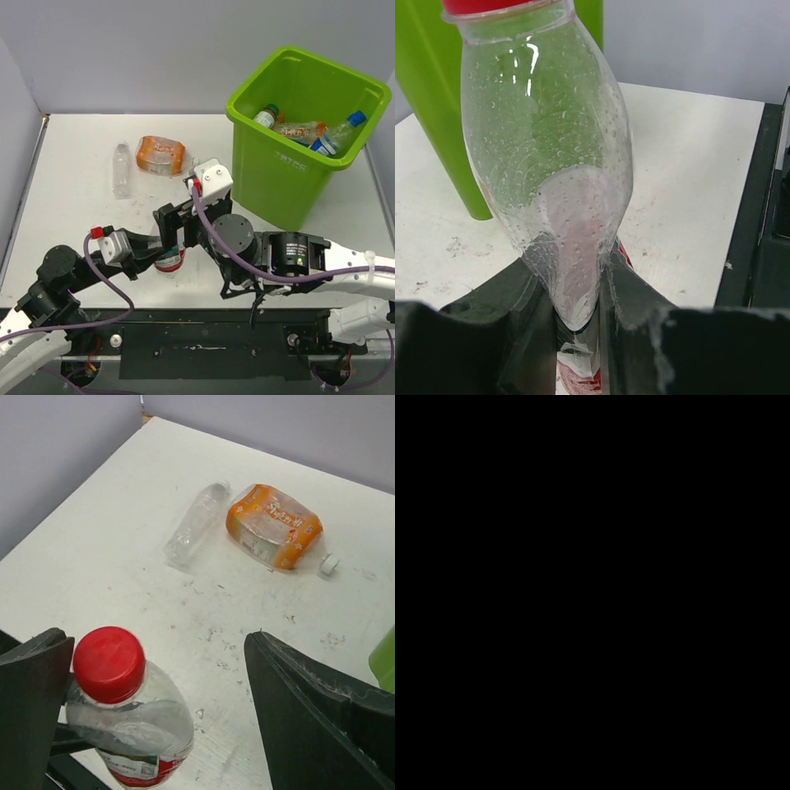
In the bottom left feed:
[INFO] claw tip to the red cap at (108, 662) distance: 2.4 cm
